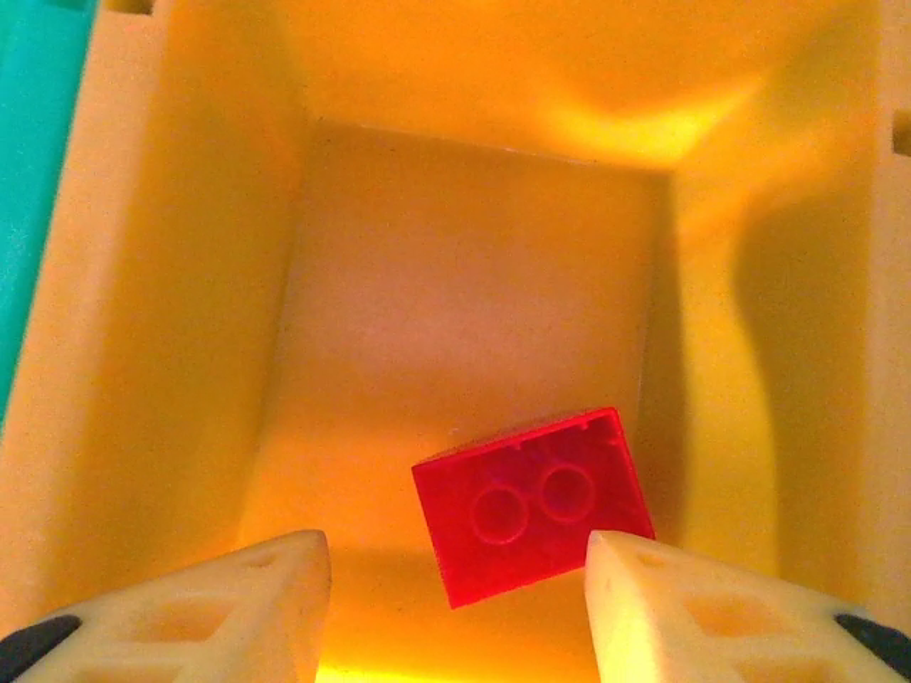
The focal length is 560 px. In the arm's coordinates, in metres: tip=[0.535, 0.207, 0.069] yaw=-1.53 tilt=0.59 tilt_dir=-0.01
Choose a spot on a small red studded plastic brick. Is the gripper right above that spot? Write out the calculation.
Small red studded plastic brick: pixel (534, 505)
Spot straight below the gripper: (454, 533)
Gap right in the picture ≈ 0.016 m
Gap up in the picture ≈ 0.006 m
Picture right, in the arm's axes = (cos(yaw), sin(yaw)) = (cos(-1.53), sin(-1.53)) = (0.041, -0.999)
Picture up, in the arm's axes = (-sin(yaw), cos(yaw)) = (0.999, 0.041)
Move = gap right * picture right + gap up * picture up = 0.016 * (0.041, -0.999) + 0.006 * (0.999, 0.041) = (0.007, -0.016) m
Goal = tip + move = (0.535, 0.207) + (0.007, -0.016) = (0.542, 0.191) m
Distance to move = sqrt(0.007^2 + (-0.016)^2) = 0.017 m
Lined up (within 0.02 m)? 0.017 < 0.02, so yes
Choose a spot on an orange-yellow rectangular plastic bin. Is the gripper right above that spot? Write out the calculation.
Orange-yellow rectangular plastic bin: pixel (185, 285)
Spot straight below the gripper: (454, 533)
Gap right in the picture ≈ -0.044 m
Gap up in the picture ≈ 0.045 m
Picture right, in the arm's axes = (cos(yaw), sin(yaw)) = (cos(-1.53), sin(-1.53)) = (0.041, -0.999)
Picture up, in the arm's axes = (-sin(yaw), cos(yaw)) = (0.999, 0.041)
Move = gap right * picture right + gap up * picture up = -0.044 * (0.041, -0.999) + 0.045 * (0.999, 0.041) = (0.043, 0.046) m
Goal = tip + move = (0.535, 0.207) + (0.043, 0.046) = (0.578, 0.253) m
Distance to move = sqrt(0.043^2 + 0.046^2) = 0.063 m
Lined up (within 0.02 m)? 0.063 >= 0.02, so no
